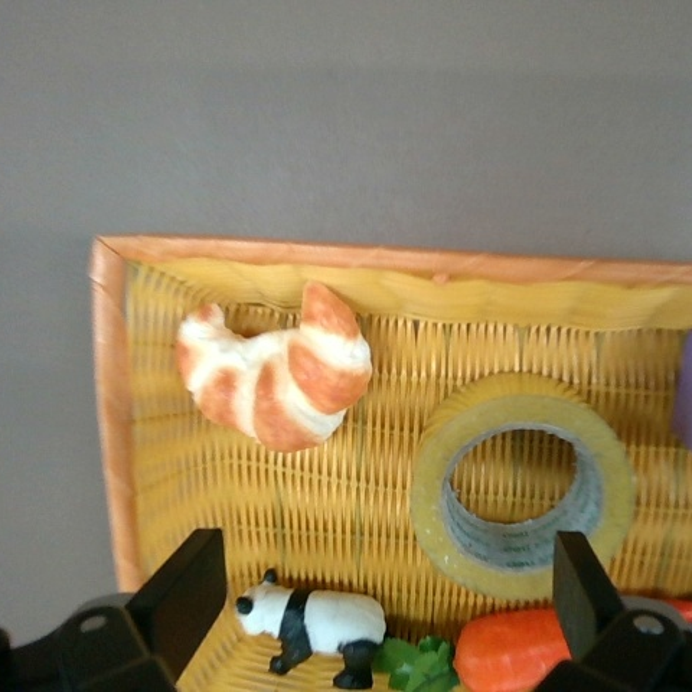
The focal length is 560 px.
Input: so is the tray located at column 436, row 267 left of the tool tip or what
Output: Nope
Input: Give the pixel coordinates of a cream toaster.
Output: There isn't a cream toaster in this view.
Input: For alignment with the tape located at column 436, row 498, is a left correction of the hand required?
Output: Nope
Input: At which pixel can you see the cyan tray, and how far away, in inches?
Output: I can't find the cyan tray in this picture.
